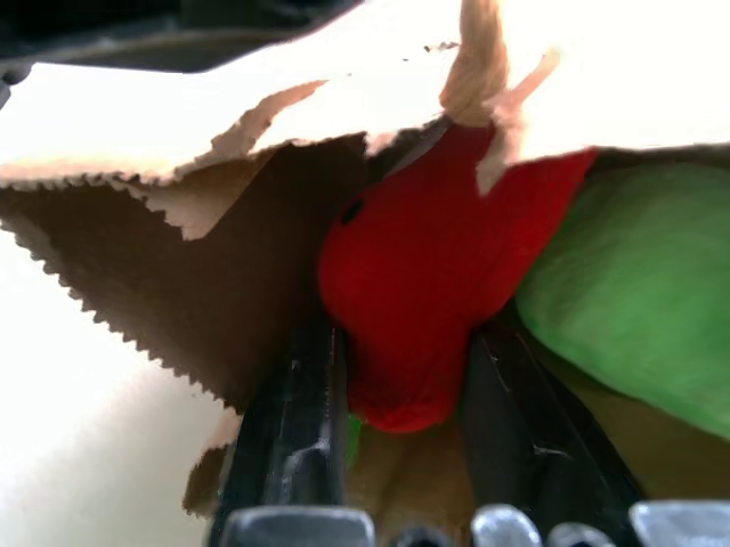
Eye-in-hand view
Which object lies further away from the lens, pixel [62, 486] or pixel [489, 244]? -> pixel [62, 486]
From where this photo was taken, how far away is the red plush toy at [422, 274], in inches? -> 2.9 inches
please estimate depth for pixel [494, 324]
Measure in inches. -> 3.1 inches
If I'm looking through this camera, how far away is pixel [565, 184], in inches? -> 3.0 inches
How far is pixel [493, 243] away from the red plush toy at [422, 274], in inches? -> 0.5 inches
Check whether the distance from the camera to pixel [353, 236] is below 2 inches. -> no
